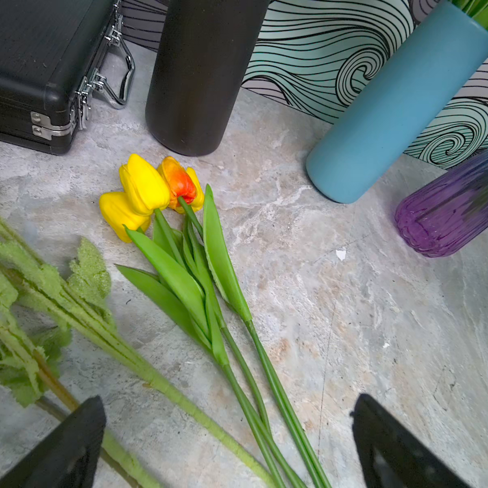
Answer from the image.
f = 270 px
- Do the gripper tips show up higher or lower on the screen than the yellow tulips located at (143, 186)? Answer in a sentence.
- In the image, the gripper tips appear lower than the yellow tulips located at (143, 186).
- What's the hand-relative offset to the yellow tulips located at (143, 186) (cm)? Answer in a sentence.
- Along the gripper's own axes, the yellow tulips located at (143, 186) is offset from the fingertips by 6.8 centimeters left, 3.1 centimeters up and 15.3 centimeters forward.
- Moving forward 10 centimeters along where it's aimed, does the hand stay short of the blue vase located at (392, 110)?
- Yes
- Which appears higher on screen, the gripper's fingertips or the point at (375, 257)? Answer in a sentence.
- The point at (375, 257) is higher in the camera image.
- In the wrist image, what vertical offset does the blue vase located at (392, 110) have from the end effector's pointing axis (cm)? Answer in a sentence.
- In the gripper's frame, the blue vase located at (392, 110) sits relative to its pointing line, up or down, at 7.9 centimeters up.
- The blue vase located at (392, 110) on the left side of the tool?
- No
